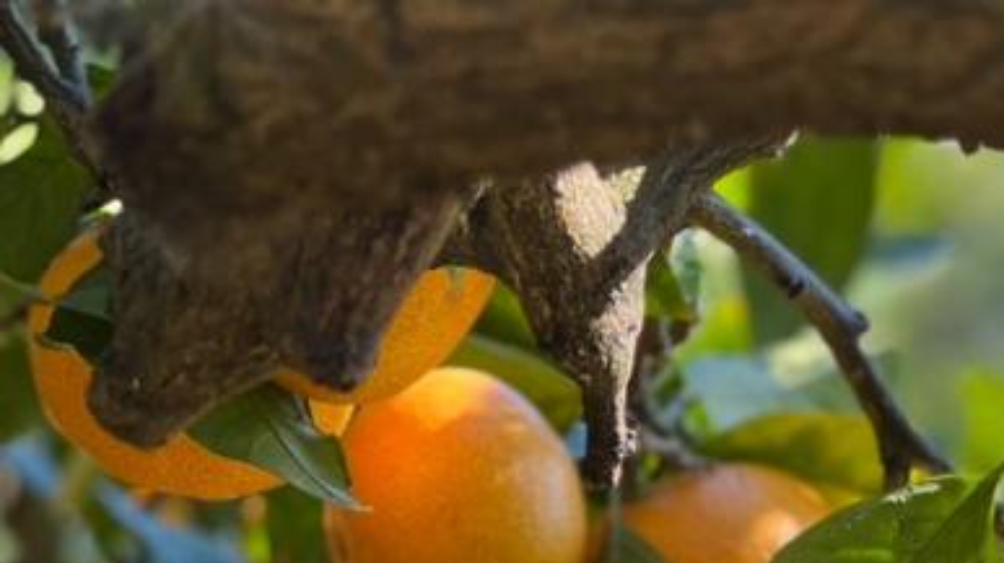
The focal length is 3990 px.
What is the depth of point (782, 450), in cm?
99.4
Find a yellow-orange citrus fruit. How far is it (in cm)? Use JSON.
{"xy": [460, 527], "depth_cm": 89.1}
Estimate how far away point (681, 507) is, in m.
0.928
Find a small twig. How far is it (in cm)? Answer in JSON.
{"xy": [831, 333], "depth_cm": 90.3}
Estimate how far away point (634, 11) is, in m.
0.640
